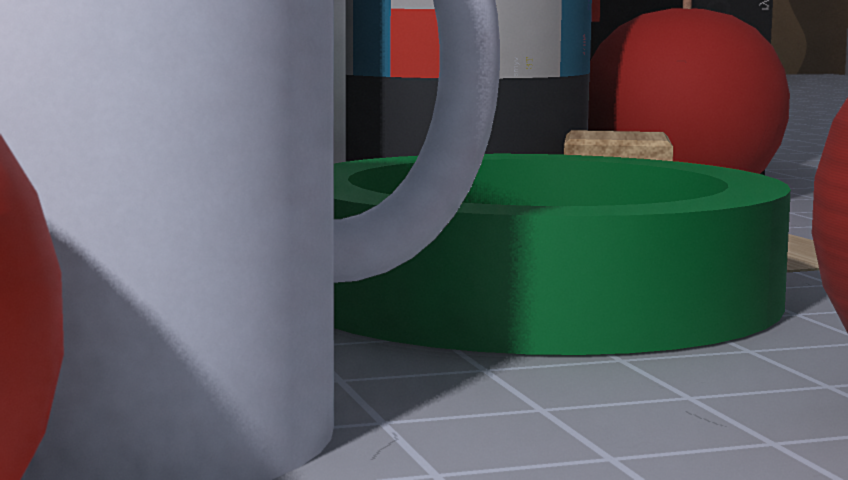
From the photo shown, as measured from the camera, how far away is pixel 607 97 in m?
0.426

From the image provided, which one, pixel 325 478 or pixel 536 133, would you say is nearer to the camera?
pixel 325 478

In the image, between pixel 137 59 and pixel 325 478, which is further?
pixel 325 478

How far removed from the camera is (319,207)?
0.193m

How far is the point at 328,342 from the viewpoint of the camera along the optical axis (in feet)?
0.659

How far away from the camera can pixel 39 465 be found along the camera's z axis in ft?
0.563

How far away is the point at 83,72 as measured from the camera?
0.165 meters

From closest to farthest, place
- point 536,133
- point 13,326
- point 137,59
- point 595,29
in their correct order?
point 13,326, point 137,59, point 536,133, point 595,29

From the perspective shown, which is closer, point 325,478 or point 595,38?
point 325,478

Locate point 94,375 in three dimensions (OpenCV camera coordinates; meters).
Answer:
(-0.038, 0.016, 0.171)

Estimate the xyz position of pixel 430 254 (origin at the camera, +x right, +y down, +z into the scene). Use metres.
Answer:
(0.001, 0.002, 0.254)

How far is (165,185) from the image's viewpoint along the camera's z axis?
0.562ft

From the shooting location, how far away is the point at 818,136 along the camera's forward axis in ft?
2.190

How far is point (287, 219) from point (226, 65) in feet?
0.073

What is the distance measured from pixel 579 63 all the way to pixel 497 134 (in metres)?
0.034

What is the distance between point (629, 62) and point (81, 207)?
0.277m

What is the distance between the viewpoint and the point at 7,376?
126mm

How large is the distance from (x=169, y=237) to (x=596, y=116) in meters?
0.274

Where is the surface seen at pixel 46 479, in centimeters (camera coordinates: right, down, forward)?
(-4.4, 2.8, 17.2)

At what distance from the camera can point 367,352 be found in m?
0.255

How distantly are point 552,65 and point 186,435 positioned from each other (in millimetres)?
223

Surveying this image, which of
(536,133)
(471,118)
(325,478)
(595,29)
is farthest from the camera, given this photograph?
(595,29)

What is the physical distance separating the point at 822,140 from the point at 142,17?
52.5cm
